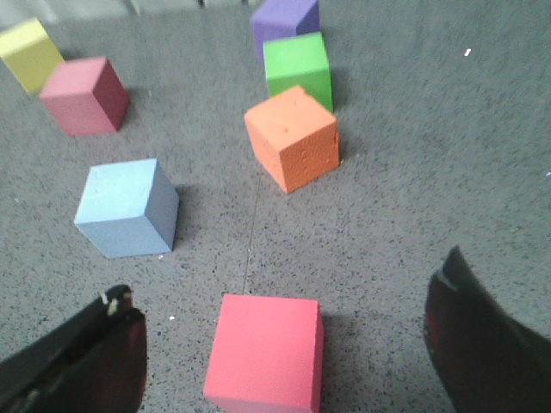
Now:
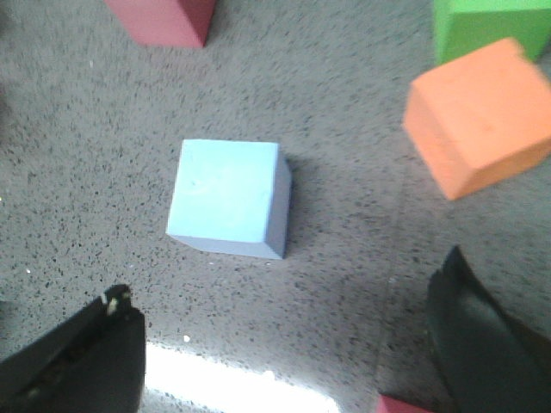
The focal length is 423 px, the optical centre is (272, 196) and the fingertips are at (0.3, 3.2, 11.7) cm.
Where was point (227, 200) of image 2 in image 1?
[120, 195]
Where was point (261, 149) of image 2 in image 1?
[146, 163]
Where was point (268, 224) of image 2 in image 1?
[148, 204]
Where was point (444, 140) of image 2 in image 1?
[266, 144]
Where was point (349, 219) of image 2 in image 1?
[220, 217]
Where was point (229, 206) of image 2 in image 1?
[121, 199]
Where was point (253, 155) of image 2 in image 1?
[140, 167]
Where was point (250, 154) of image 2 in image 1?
[137, 167]
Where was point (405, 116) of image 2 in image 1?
[253, 148]
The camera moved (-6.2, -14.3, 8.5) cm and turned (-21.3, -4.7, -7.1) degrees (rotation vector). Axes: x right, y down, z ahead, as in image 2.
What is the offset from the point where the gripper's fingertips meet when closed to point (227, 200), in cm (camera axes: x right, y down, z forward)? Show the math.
In image 1: (120, 195)
Lens distortion: small
Corrected for the turn = (120, 195) rotated by (21.3, 4.7, 7.1) degrees = (159, 14)
Disparity in y = 14 - 200 = -186 px
Pixels from centre = 14 - 196 = -182 px
Depth = (focal length · move down - pixels from centre · move ahead) / disparity = (423 · (-14.3) - (-182) · 8.5) / (-186) = (-6048.9 - (-1547)) / (-186) = -4501.9 / (-186) = 24.2 cm
Right of the camera = (x - centre x) · depth / focal length = (227 - 272) · 24.2 / 423 = -2.6 cm
Down from the camera = (y - centre y) · depth / focal length = (200 - 196) · 24.2 / 423 = 0.2 cm
Offset = (right, down, depth) - fingertips = (-2.6, 0.2, 24.2) - (0.3, 3.2, 11.7) = (-2.9, -3.0, 12.5) cm
Between the fingers? no
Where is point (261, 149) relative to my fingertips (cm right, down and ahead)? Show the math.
In image 1: (146, 163)
Lens distortion: small
Corrected for the turn = (146, 163) rotated by (21.3, 4.7, 7.1) degrees = (187, -21)
Disparity in y = -21 - 149 = -170 px
Pixels from centre = -21 - 196 = -217 px
Depth = (focal length · move down - pixels from centre · move ahead) / disparity = (423 · (-14.3) - (-217) · 8.5) / (-170) = (-6048.9 - (-1844.5)) / (-170) = -4204.4 / (-170) = 24.7 cm
Right of the camera = (x - centre x) · depth / focal length = (261 - 272) · 24.7 / 423 = -0.6 cm
Down from the camera = (y - centre y) · depth / focal length = (149 - 196) · 24.7 / 423 = -2.7 cm
Offset = (right, down, depth) - fingertips = (-0.6, -2.7, 24.7) - (0.3, 3.2, 11.7) = (-0.9, -5.9, 13.0) cm
Between the fingers? no
